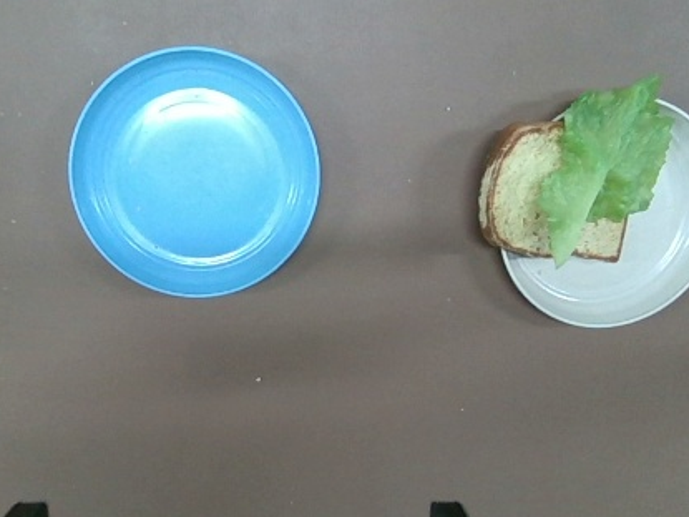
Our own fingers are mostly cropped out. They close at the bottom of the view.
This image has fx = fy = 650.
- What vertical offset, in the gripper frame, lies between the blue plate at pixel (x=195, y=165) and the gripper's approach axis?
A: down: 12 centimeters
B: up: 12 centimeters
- B
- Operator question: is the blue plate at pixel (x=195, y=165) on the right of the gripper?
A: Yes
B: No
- B
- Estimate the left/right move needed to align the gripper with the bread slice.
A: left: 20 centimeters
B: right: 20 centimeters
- B
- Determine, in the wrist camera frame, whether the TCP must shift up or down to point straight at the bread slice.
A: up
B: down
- A
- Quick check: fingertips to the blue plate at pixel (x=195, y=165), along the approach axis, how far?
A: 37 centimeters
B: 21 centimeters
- A
